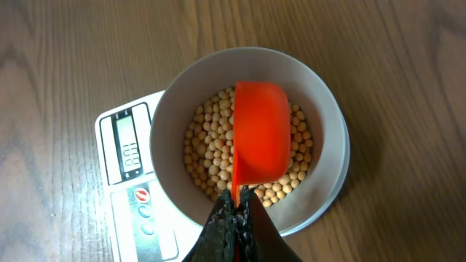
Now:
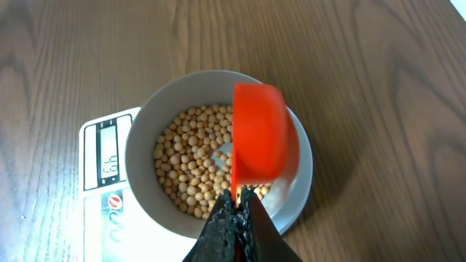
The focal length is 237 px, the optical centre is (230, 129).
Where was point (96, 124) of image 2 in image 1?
[111, 116]
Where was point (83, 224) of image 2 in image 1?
[113, 219]
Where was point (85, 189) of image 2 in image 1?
[110, 184]
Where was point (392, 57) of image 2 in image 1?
[431, 11]
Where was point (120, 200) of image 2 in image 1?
[147, 193]
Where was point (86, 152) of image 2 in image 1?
[105, 146]
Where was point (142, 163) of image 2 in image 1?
[168, 157]
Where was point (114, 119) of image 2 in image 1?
[129, 109]
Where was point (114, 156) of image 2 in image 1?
[134, 148]
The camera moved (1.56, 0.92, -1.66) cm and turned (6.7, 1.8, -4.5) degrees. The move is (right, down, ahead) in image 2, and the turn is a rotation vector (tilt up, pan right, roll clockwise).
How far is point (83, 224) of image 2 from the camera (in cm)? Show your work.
Match in image 1: (113, 219)
Lens distortion: small
Corrected for the turn = (113, 219) rotated by (-6.7, -1.8, 4.5) degrees = (89, 244)
Parallax in y = 244 - 224 = 20 px
Pixels from centre = 244 - 129 = 115 px
Depth = (focal length * move down - pixels from centre * move ahead) / parallax = (237 * 0.92 - 115 * (-1.66)) / 20 = (218.04 - (-190.9)) / 20 = 408.94 / 20 = 20.4 cm
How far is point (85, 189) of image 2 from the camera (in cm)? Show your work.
Match in image 1: (110, 184)
Lens distortion: small
Corrected for the turn = (110, 184) rotated by (-6.7, -1.8, 4.5) degrees = (91, 205)
Parallax in y = 205 - 189 = 16 px
Pixels from centre = 205 - 129 = 76 px
Depth = (focal length * move down - pixels from centre * move ahead) / parallax = (237 * 0.92 - 76 * (-1.66)) / 16 = (218.04 - (-126.16)) / 16 = 344.2 / 16 = 21.5 cm
